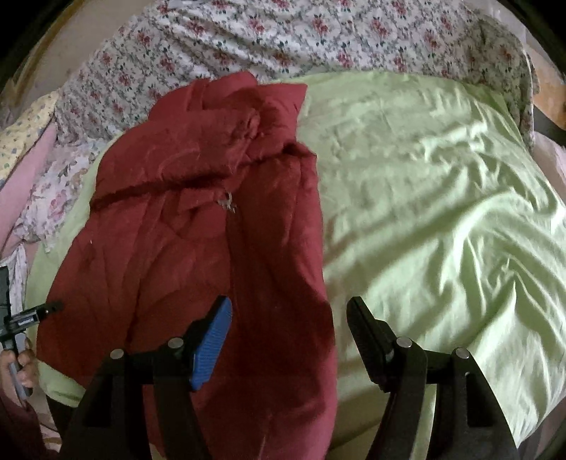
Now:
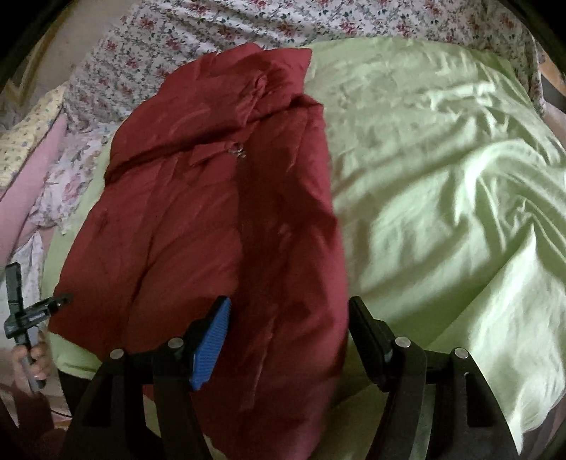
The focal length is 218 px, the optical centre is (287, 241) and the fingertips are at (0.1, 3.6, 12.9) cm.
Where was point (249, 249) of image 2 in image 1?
[241, 324]
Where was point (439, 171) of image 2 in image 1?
[429, 239]
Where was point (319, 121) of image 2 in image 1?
[313, 176]
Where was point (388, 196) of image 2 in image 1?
[378, 268]
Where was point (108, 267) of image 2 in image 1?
[95, 304]
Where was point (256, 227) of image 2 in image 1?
[248, 299]
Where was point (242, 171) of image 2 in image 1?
[231, 229]
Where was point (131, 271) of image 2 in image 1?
[119, 315]
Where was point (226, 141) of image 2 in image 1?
[215, 189]
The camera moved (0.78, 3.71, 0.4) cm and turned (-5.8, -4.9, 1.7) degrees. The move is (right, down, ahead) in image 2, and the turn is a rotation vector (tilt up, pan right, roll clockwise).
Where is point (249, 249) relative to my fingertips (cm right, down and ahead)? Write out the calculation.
In image 1: (241, 324)
Lens distortion: too large to triangulate
Depth ≈ 14.3 cm
Right of the camera = (x - centre x) · depth / focal length = (249 - 287) · 14.3 / 218 = -2.5 cm
Down from the camera = (y - centre y) · depth / focal length = (249 - 241) · 14.3 / 218 = 0.5 cm
Offset = (right, down, depth) - fingertips = (-2.5, 0.5, 14.3) - (0.1, 3.6, 12.9) = (-2.6, -3.1, 1.4) cm
Between the fingers? no
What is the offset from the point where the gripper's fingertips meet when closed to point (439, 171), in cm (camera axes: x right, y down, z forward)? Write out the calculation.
In image 1: (429, 239)
Lens distortion: too large to triangulate
Depth ≈ 14.0 cm
Right of the camera ≈ 12.5 cm
Down from the camera ≈ -5.7 cm
Offset = (right, down, depth) - fingertips = (12.5, -5.7, 14.0) - (0.1, 3.6, 12.9) = (12.4, -9.3, 1.1) cm
Between the fingers? no
